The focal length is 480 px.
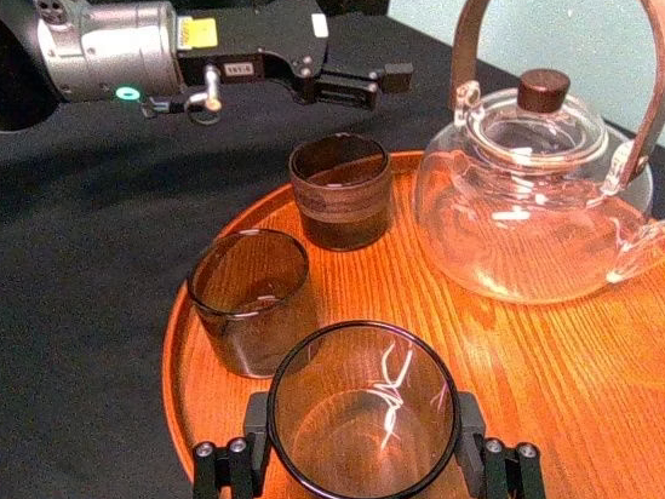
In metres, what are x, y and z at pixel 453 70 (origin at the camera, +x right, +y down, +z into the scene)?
(0.076, -0.111, 0.298)

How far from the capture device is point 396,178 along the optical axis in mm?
412

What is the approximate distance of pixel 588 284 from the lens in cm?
26.8

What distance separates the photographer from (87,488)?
0.784 ft

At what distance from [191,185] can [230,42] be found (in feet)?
0.54

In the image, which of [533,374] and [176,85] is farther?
[176,85]

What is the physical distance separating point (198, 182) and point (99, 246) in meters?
0.10

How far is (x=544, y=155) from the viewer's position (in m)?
0.26

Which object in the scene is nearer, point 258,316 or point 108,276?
point 258,316

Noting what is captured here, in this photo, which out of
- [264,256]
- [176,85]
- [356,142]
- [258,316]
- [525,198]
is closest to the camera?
[258,316]

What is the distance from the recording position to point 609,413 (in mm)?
235

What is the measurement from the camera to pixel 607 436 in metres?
0.23

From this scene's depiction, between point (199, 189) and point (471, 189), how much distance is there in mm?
256

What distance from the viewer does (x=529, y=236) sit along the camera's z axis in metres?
0.26

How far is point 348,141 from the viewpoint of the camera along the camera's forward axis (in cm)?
35.5

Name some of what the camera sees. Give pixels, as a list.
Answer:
- smoky brown glass tumbler (363, 411)

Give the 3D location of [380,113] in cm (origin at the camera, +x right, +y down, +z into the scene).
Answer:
(5.2, -14.5, 51.0)

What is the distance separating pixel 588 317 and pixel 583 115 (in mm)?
119
